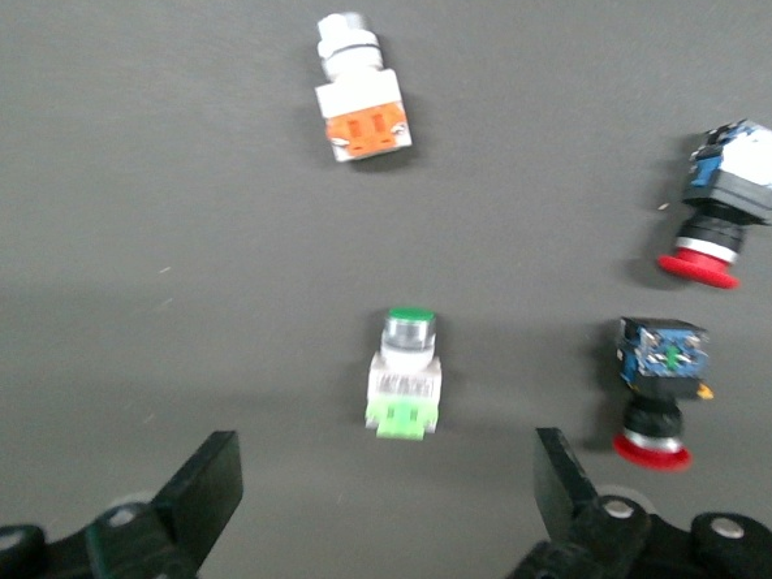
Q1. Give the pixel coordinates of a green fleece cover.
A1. I don't see a green fleece cover.

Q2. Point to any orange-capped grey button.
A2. (x=363, y=103)

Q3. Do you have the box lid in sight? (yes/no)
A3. no

